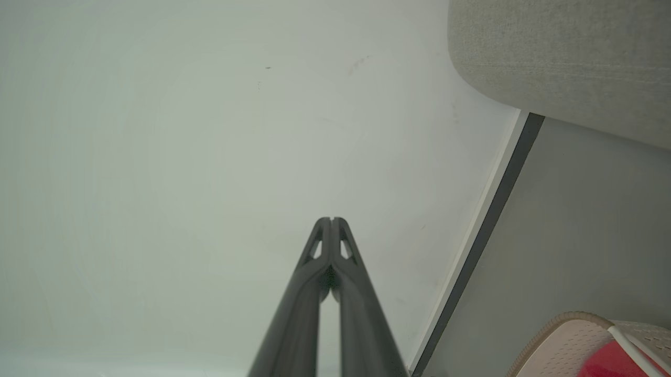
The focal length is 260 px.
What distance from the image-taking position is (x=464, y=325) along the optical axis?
764mm

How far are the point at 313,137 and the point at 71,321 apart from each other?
0.962 m

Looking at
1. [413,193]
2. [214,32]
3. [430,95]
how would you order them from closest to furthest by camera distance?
[214,32] < [430,95] < [413,193]

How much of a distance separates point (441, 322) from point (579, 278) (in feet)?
1.565

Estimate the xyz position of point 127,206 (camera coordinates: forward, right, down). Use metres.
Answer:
(0.590, -0.489, -0.004)

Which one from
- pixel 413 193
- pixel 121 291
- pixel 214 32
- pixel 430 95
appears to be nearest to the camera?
pixel 214 32

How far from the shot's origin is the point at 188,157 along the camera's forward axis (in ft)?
1.792

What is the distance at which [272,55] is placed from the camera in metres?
0.464

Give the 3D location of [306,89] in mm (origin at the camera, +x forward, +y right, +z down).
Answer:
(495, -53, -234)

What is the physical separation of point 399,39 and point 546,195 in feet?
1.476

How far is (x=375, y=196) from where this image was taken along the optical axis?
24.16 inches

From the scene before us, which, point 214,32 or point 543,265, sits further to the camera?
point 543,265

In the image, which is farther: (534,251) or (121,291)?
(121,291)

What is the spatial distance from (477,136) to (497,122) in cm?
5.0

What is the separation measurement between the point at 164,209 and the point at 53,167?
0.803 ft

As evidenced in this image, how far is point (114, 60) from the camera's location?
0.448 meters

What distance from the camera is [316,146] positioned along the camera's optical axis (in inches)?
21.64

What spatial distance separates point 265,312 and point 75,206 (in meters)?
0.560

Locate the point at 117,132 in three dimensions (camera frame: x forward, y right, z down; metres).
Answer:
(0.510, -0.447, -0.157)

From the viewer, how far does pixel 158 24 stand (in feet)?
1.405

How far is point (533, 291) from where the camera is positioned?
0.542m

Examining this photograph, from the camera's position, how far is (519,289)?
22.99 inches

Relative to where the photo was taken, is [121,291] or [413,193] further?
[121,291]
